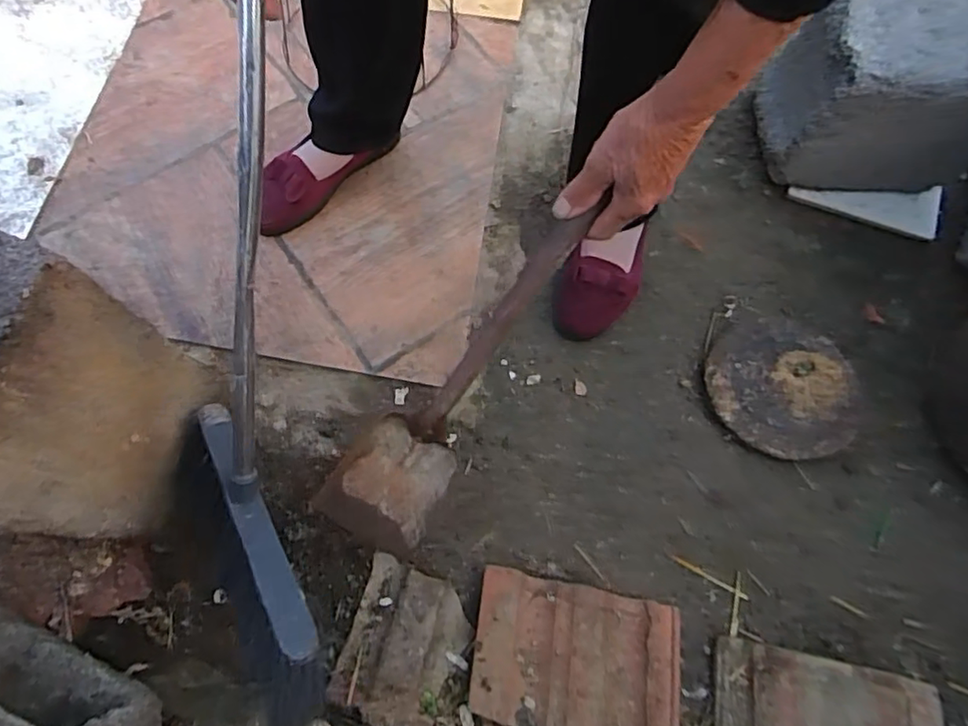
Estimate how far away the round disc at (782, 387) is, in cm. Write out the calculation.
Edges: (703, 386), (860, 386)
Actual span ~ 19.2 cm
Span in pixels = 860 - 703 = 157 px
Focal length ~ 600 px
Depth = focal length * actual span / span in pixels = 600 * 19.2 / 157 = 73.4 cm
